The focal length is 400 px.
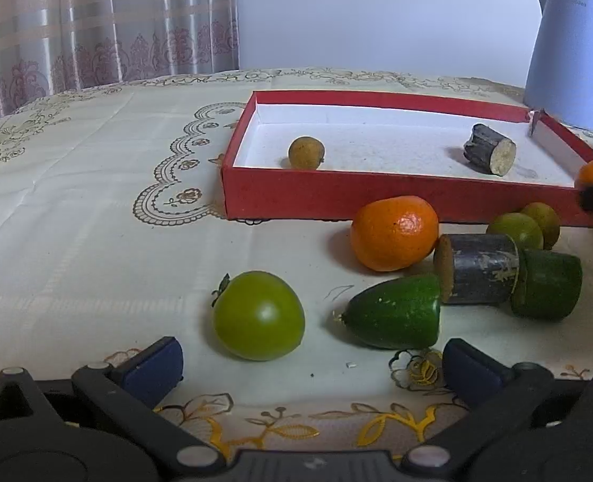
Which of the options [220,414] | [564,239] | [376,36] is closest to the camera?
[220,414]

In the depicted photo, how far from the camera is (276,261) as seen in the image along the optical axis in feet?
0.69

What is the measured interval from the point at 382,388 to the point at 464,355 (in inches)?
1.60

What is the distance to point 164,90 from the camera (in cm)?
54.3

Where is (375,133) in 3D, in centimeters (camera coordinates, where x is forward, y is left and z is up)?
(36.6, -7.6, 10.4)

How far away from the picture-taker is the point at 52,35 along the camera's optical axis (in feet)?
2.24

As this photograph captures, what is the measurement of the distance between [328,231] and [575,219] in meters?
0.18

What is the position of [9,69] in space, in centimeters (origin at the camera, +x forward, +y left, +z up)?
(64.4, 64.3, 38.0)

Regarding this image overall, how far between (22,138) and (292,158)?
37.9 cm

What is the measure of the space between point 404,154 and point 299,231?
0.485 feet

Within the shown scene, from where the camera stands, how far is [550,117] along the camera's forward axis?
1.153ft

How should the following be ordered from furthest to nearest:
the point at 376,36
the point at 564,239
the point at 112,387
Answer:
the point at 376,36
the point at 564,239
the point at 112,387

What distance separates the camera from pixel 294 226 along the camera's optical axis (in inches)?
9.35

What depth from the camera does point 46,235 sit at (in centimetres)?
23.1

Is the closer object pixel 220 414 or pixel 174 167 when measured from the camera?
pixel 220 414

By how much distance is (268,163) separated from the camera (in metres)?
0.31

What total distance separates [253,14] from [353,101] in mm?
1059

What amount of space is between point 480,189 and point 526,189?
0.03 metres

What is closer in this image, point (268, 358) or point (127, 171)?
point (268, 358)

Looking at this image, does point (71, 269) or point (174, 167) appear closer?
point (71, 269)

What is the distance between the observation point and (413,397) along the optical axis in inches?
5.37

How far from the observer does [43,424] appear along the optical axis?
0.06 metres

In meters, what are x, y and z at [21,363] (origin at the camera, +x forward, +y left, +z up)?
(0.143, 0.127, -0.055)
